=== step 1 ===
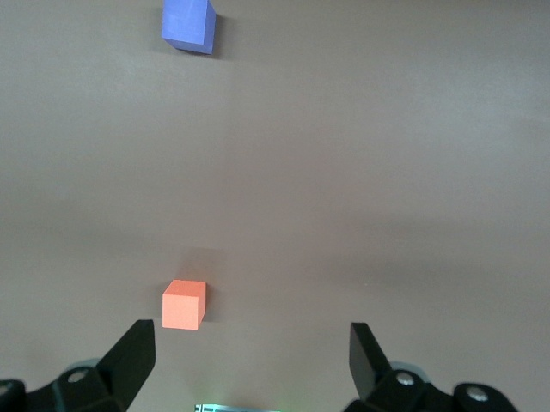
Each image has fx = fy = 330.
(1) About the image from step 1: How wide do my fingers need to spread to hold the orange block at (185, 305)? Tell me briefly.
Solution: Approximately 7 cm.
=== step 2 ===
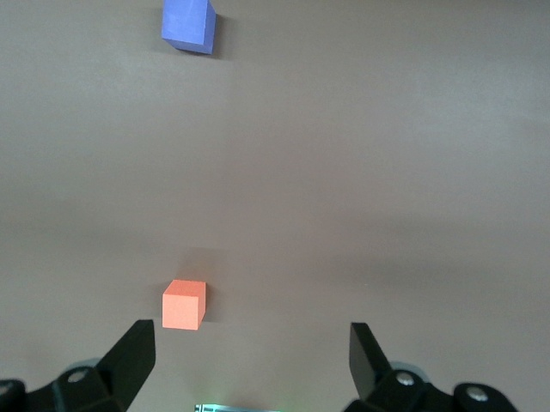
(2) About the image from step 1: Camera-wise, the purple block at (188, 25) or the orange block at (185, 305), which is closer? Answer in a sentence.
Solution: It's the purple block.
